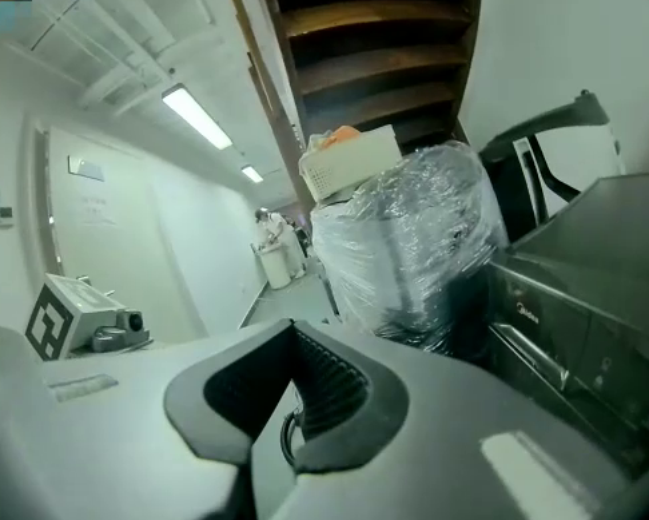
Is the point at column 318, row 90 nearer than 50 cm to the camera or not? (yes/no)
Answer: no
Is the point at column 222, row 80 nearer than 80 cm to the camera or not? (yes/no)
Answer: no
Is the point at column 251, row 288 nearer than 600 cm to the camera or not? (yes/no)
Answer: yes
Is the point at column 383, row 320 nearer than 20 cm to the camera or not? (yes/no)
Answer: no
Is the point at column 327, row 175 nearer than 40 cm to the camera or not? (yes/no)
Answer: no
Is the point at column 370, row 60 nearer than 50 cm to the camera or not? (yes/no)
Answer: no
